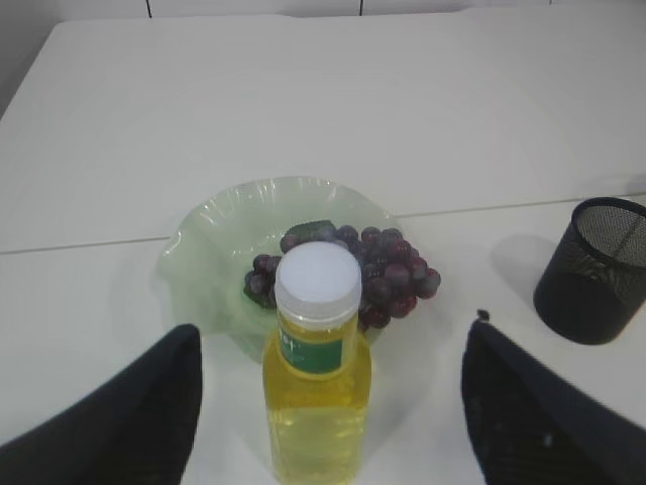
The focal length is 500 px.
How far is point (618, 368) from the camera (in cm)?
42.4
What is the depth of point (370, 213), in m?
0.487
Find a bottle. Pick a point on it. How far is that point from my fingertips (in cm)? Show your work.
Where the fingertips would meet: at (335, 372), depth ≈ 12.0 cm
Bottle: at (317, 366), depth ≈ 25.2 cm
Ahead = object depth - fingertip depth = 25.2 - 12.0 = 13.2 cm
Right of the fingertips ≈ -0.6 cm
Down from the fingertips ≈ 3.6 cm
Straight-line distance = √(ahead² + right² + down²) = √(13.2² + (-0.6)² + 3.6²) = 13.7 cm
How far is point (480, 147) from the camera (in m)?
0.661
